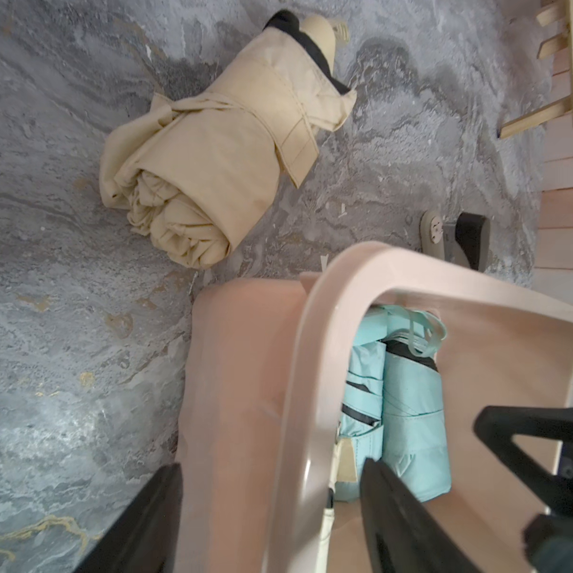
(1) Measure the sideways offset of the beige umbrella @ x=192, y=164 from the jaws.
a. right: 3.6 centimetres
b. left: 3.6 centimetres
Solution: b
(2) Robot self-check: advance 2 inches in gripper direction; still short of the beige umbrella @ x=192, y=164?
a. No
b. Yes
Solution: b
